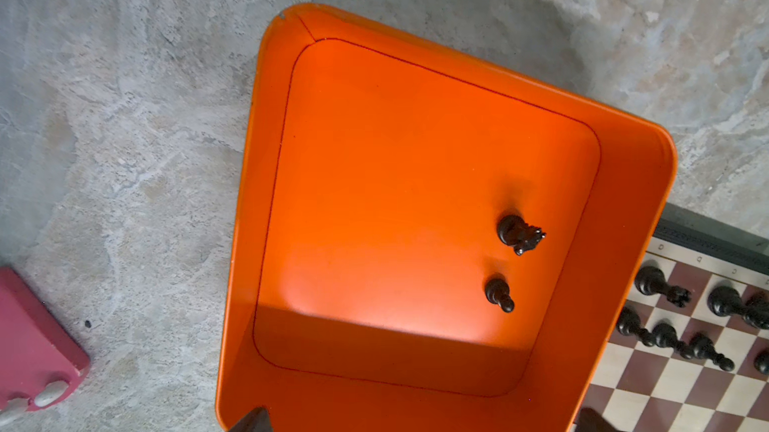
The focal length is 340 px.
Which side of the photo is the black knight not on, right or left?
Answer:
left
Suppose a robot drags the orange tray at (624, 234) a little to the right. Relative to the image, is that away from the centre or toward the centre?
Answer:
away from the centre
